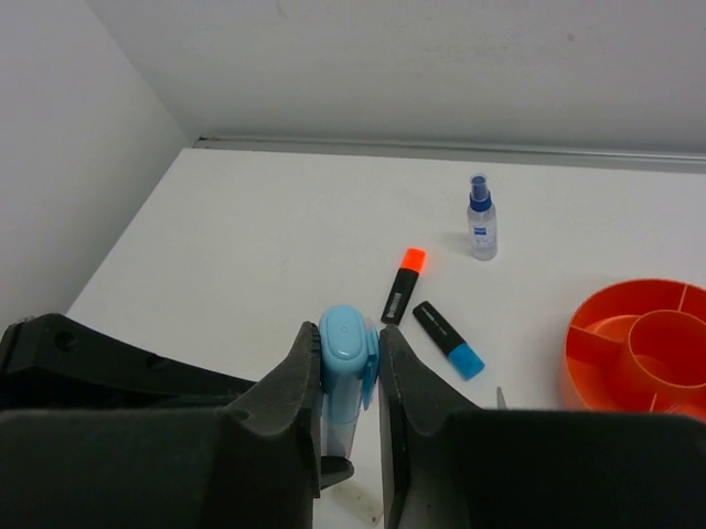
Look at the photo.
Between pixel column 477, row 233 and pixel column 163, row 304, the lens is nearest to pixel column 477, row 233.
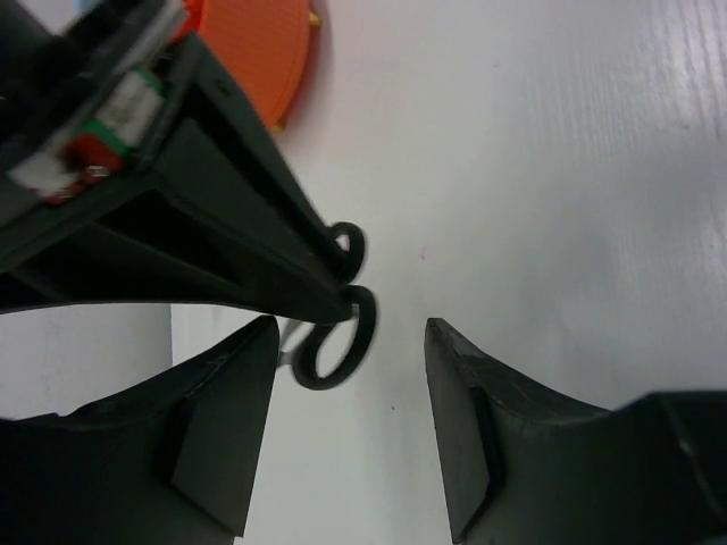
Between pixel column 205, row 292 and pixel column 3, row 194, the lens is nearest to pixel column 3, row 194.
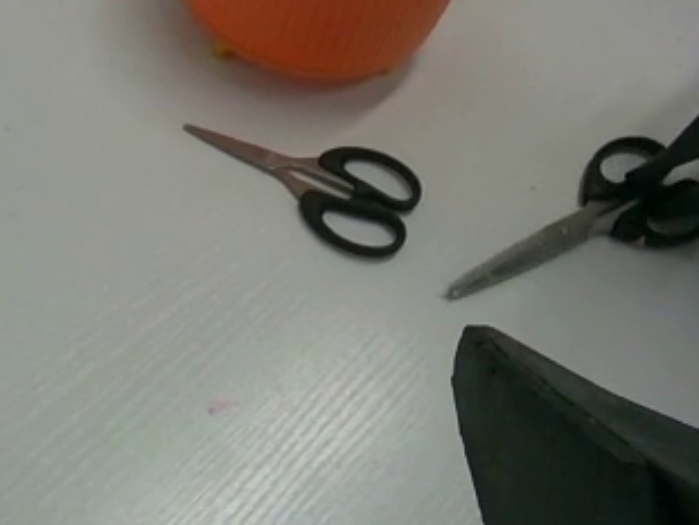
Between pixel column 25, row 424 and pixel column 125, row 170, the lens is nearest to pixel column 25, row 424.
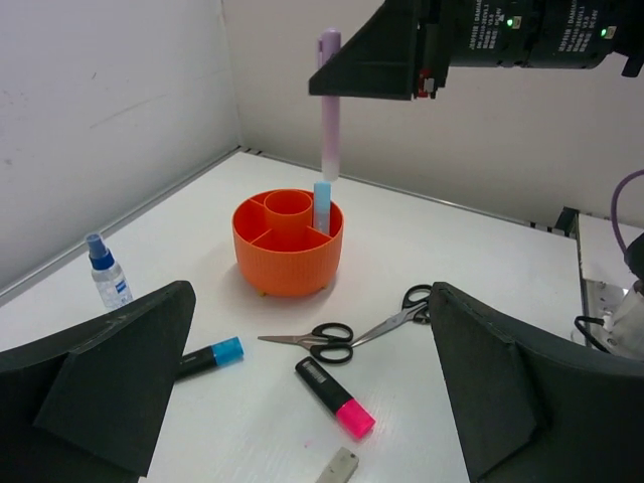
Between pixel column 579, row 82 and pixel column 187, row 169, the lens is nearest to pixel column 579, row 82.
